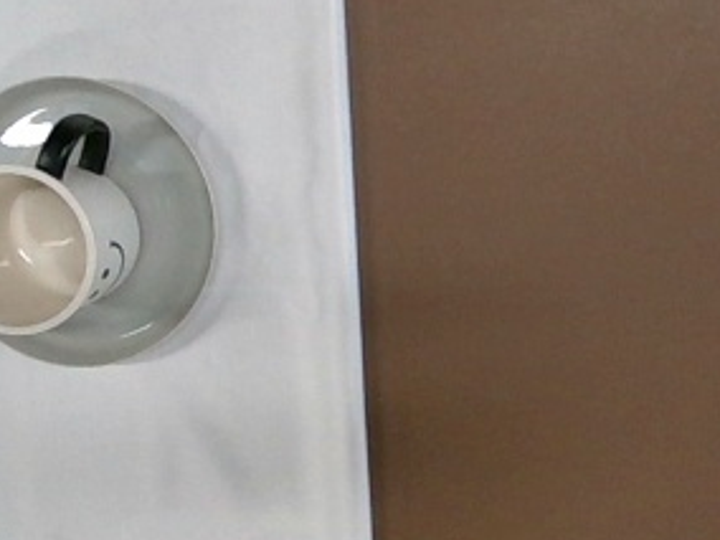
Input: Determine whether the surface at x=422, y=510 is positioned at a distance of less than 0.4 meters from the camera. Write 1 for yes and 0 for no.
Output: 0
Input: Determine whether the surface at x=619, y=171 is positioned at a distance of less than 1 meter from the camera. Write 1 for yes and 0 for no.
Output: 1
Input: Determine whether the surface at x=543, y=62 is positioned at a distance of less than 0.3 meters from the camera. Write 1 for yes and 0 for no.
Output: 0
Input: Determine whether the surface at x=695, y=62 is positioned at a distance of less than 1 meter from the camera. Write 1 for yes and 0 for no.
Output: 1
Input: Determine whether the surface at x=163, y=513 is positioned at a distance of less than 0.3 meters from the camera. Write 1 for yes and 0 for no.
Output: 0
